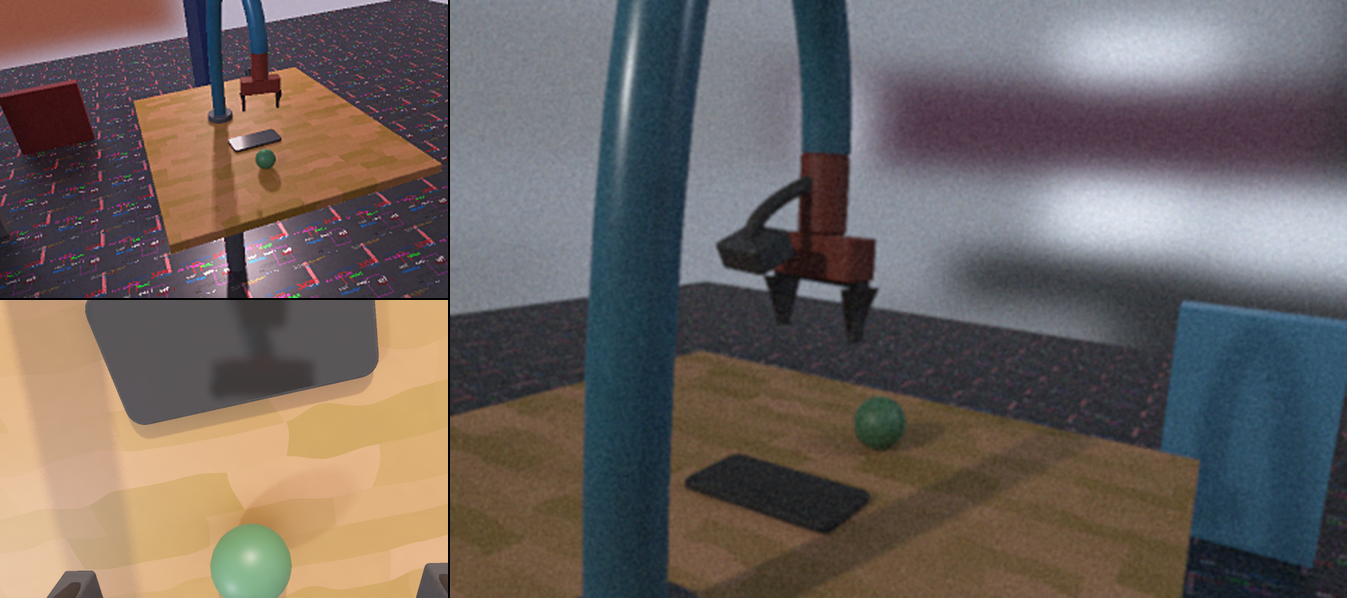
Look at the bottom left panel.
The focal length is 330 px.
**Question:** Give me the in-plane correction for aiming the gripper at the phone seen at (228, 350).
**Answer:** Go 1.7 centimeters to the left and 4.6 centimeters up.

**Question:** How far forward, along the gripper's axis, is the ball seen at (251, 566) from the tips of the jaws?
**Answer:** 8.7 centimeters along the approach axis.

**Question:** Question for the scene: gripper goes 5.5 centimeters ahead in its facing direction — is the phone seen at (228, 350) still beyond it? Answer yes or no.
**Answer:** yes

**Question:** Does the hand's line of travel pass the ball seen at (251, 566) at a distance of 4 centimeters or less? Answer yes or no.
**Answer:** no

